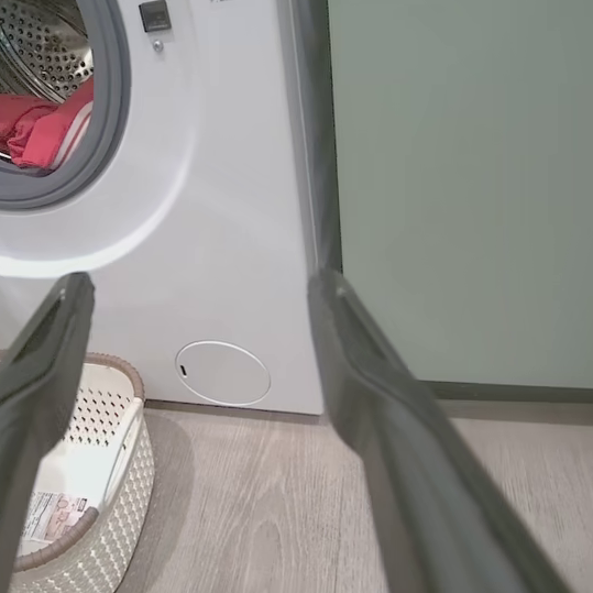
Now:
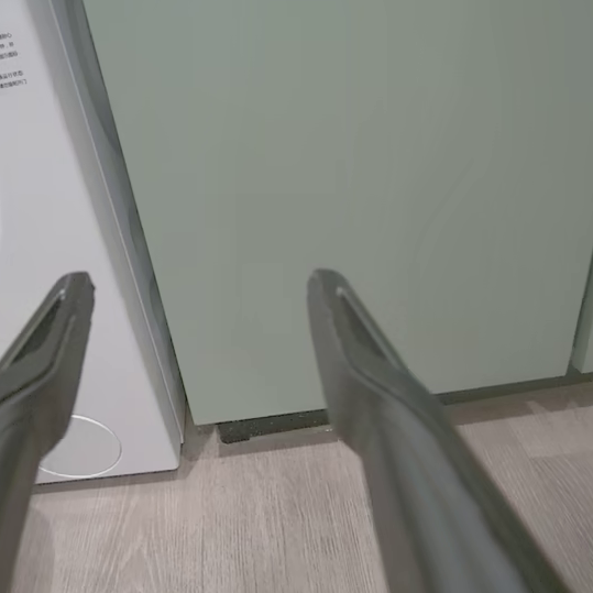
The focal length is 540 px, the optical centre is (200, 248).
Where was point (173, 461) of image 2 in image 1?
[319, 406]
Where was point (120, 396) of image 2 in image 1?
[280, 334]
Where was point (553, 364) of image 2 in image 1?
out of view
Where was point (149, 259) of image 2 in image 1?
[334, 198]
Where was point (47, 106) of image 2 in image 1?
[265, 23]
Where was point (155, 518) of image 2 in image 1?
[294, 458]
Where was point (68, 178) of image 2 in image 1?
[272, 103]
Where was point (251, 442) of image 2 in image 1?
hidden
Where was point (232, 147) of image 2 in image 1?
[459, 84]
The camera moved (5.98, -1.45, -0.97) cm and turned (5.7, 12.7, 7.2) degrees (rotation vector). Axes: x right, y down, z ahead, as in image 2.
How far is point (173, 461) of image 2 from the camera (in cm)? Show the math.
In image 1: (319, 406)
Lens distortion: small
With the camera's turn undone = (319, 406) rotated by (-5.7, -12.7, -7.2) degrees = (222, 452)
Disparity in x = 222 - 173 = 49 px
Pixels from centre = 222 - 200 = 22 px
Depth = (focal length · move right - pixels from centre · move ahead) / disparity = (540 · 5.98 - 22 · (-0.97)) / 49 = (3229.2 - (-21.34)) / 49 = 3250.54 / 49 = 66.3 cm
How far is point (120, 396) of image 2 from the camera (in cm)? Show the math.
In image 1: (280, 334)
Lens distortion: small
With the camera's turn undone = (280, 334) rotated by (-5.7, -12.7, -7.2) degrees = (174, 386)
Disparity in x = 174 - 120 = 54 px
Pixels from centre = 174 - 200 = -26 px
Depth = (focal length · move right - pixels from centre · move ahead) / disparity = (540 · 5.98 - (-26) · (-0.97)) / 54 = (3229.2 - 25.22) / 54 = 3203.98 / 54 = 59.3 cm
